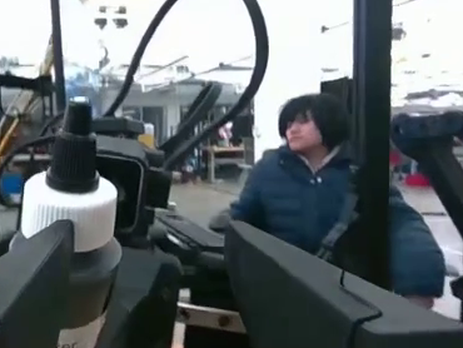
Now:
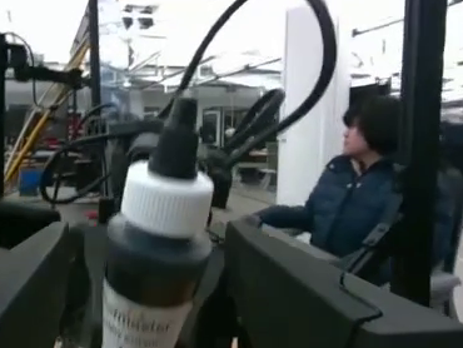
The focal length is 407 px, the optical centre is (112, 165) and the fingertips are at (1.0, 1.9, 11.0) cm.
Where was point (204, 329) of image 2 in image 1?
[136, 337]
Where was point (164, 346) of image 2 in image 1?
out of view
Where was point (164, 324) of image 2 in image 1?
[70, 344]
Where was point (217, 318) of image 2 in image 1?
[152, 323]
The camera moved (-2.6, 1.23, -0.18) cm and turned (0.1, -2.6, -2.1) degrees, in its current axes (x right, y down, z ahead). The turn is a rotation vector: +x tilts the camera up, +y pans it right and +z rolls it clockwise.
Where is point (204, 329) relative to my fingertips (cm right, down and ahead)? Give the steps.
Match in image 1: (136, 337)
Lens distortion: small
Corrected for the turn = (136, 337) rotated by (-0.1, 2.6, 2.1) degrees = (148, 340)
Shift in x = 148 − 204 = -56 px
Pixels from centre = 148 − 112 = 36 px
Depth = (focal length × move right − pixels from centre × move ahead) / shift = (407 × (-2.6) − 36 × (-0.18)) / (-56) = (-1058.2 − (-6.48)) / (-56) = -1051.72 / (-56) = 18.8 cm
Right of the camera = (x − centre x) × depth / focal length = (204 − 112) × 18.8 / 407 = 4.2 cm
Down from the camera = (y − centre y) × depth / focal length = (329 − 165) × 18.8 / 407 = 7.6 cm
From the fingertips = (right, down, depth) − fingertips = (4.2, 7.6, 18.8) − (1.0, 1.9, 11.0) = (3.2, 5.7, 7.8) cm
Would the fingertips close on that exact spot? no
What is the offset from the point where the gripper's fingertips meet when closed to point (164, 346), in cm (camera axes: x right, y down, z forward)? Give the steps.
Match in image 1: out of view, so can't triangulate
Depth ≈ 12.8 cm
Right of the camera = (x − centre x) × depth / focal length = (164 − 112) × 12.8 / 407 = 1.6 cm
Down from the camera = (y − centre y) × depth / focal length = (346 − 165) × 12.8 / 407 = 5.7 cm
From the fingertips = (right, down, depth) − fingertips = (1.6, 5.7, 12.8) − (1.0, 1.9, 11.0) = (0.6, 3.8, 1.8) cm
Would the fingertips close on that exact spot? no
